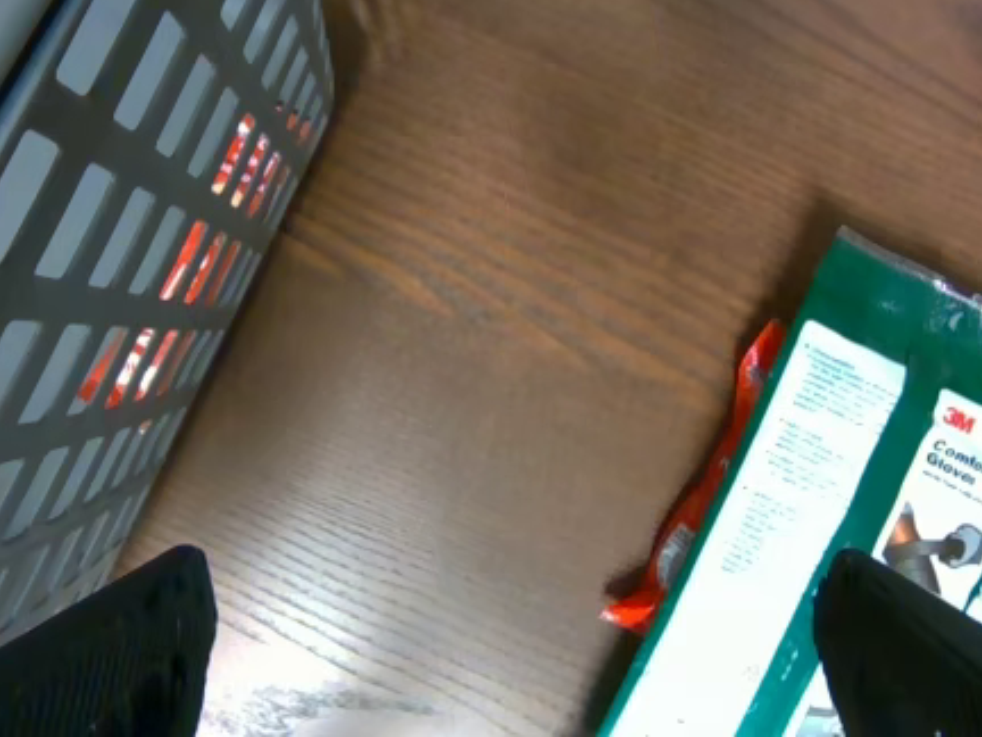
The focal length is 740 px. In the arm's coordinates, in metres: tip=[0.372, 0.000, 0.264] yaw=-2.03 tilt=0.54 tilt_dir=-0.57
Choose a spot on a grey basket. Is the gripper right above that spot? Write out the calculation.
Grey basket: pixel (12, 285)
Where the gripper would land: (468, 441)
Error right in the image ≈ -0.094 m
Error up in the image ≈ 0.044 m
Image right, in the arm's axes = (cos(yaw), sin(yaw)) = (cos(-2.03), sin(-2.03)) = (-0.443, -0.896)
Image up, in the arm's axes = (-sin(yaw), cos(yaw)) = (0.896, -0.443)
Move = error right × image right + error up × image up = -0.094 × (-0.443, -0.896) + 0.044 × (0.896, -0.443) = (0.081, 0.065) m
Target = tip + move = (0.372, 0.000) + (0.081, 0.065) = (0.453, 0.065) m
Distance to move = √(0.081² + 0.065²) = 0.104 m
Lined up (within 0.02 m)? 0.104 ≥ 0.02, so no
